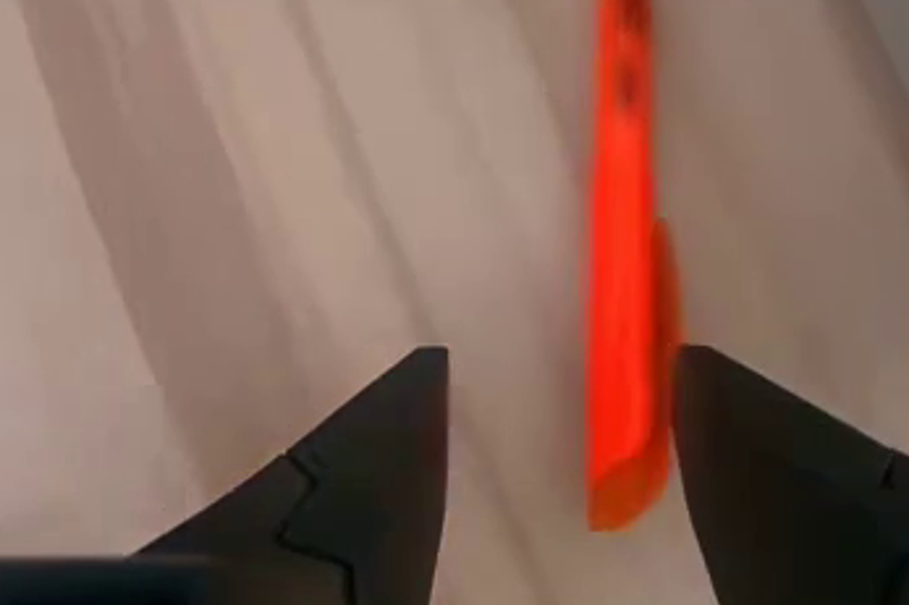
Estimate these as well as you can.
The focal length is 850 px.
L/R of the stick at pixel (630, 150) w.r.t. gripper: right
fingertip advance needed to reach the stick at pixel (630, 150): 5.4 centimeters
